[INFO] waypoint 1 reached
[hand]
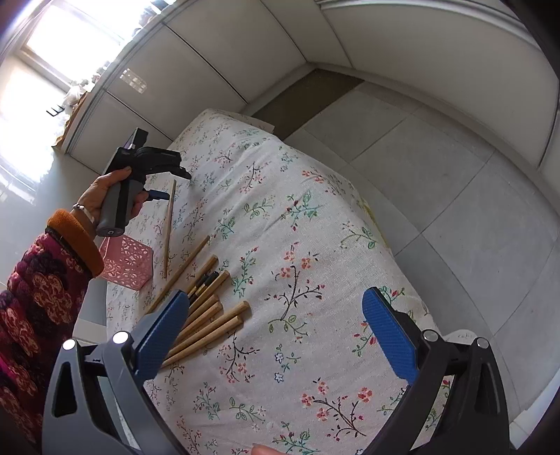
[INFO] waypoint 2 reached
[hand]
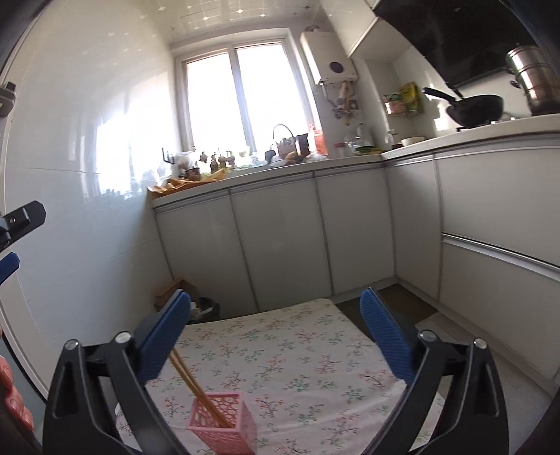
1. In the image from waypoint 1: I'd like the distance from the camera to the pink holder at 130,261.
30.8cm
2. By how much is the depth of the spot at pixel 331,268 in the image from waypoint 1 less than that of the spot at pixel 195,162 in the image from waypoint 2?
128.3cm
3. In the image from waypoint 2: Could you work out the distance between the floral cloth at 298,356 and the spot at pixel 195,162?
144.1cm
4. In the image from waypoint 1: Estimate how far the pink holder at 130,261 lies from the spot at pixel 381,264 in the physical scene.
36.9cm
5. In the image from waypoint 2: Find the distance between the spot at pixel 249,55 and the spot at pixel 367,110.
115.4cm
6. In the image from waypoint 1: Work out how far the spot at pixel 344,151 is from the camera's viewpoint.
60.7cm
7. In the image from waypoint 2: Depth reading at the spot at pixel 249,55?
144.9cm
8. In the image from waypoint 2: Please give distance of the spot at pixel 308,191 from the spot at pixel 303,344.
69.8cm
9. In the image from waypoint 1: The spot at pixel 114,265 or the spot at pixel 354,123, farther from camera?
the spot at pixel 354,123
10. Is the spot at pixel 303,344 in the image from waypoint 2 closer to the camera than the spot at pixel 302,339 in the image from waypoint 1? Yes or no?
no
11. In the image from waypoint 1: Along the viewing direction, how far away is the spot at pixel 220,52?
69.5cm
